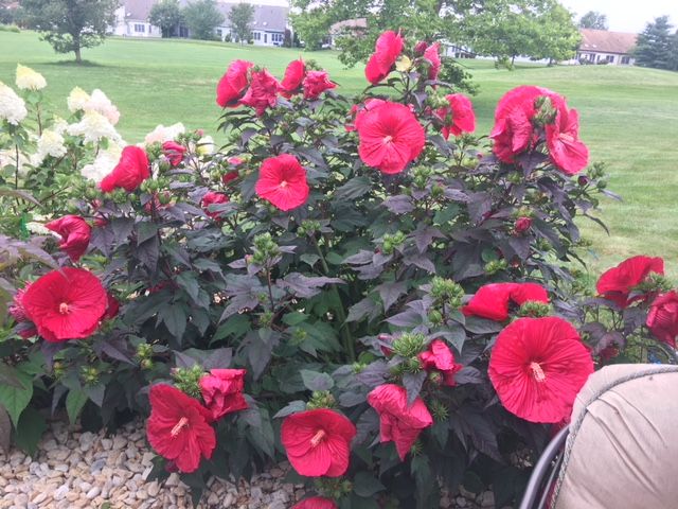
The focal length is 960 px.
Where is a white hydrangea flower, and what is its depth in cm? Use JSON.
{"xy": [93, 128], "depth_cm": 299.7}
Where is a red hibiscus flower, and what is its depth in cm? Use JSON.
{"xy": [539, 368], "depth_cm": 188.7}
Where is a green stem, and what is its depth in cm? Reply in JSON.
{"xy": [338, 308], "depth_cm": 249.4}
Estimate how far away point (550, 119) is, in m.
2.127
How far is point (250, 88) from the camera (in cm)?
238.6
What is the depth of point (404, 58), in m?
2.441
